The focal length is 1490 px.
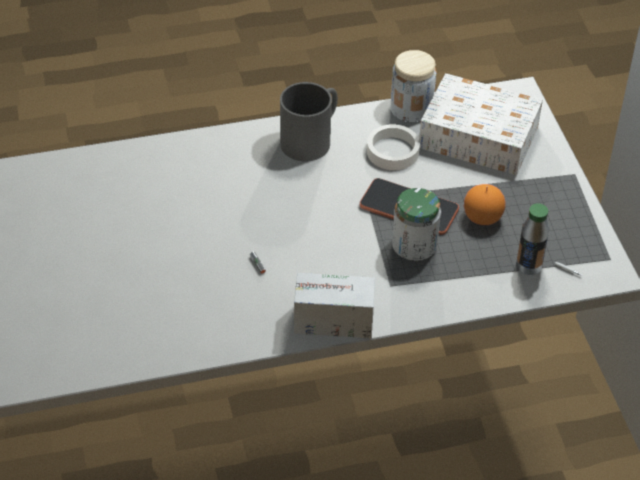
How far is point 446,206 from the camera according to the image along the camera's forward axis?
2.549 metres

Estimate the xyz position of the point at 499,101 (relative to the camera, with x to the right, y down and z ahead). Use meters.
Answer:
(0.320, -0.247, 2.651)

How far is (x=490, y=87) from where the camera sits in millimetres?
2677

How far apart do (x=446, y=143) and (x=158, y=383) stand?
695 millimetres

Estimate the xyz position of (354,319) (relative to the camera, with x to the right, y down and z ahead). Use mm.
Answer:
(54, 124, 2327)

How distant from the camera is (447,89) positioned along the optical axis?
2.671m

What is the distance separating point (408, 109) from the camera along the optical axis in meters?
2.680

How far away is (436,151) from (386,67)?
1.383 metres

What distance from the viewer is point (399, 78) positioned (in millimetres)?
2646

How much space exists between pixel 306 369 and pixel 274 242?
2.761 feet

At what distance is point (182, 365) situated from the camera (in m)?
2.315

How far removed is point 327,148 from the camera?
8.672ft

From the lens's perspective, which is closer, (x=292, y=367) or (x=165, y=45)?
(x=292, y=367)

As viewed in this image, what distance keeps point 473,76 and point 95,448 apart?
59.28 inches

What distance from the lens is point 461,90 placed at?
2670 mm

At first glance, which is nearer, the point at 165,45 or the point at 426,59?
the point at 426,59

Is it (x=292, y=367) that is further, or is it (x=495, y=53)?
(x=495, y=53)
